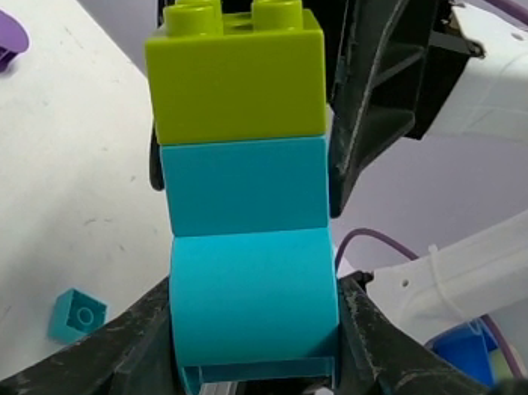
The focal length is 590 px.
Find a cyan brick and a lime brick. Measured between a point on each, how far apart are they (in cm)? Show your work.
Cyan brick: pixel (243, 186), depth ≈ 11.8 cm
Lime brick: pixel (230, 76), depth ≈ 10.7 cm
Difference in the image plane ≈ 1.9 cm
Depth difference = 11.8 − 10.7 = 1.1 cm
Straight-line distance = √(difference in the image plane² + depth difference²) = √(1.9² + 1.1²) = 2.2 cm
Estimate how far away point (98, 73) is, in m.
0.60
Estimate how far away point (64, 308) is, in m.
0.42
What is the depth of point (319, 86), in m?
0.11
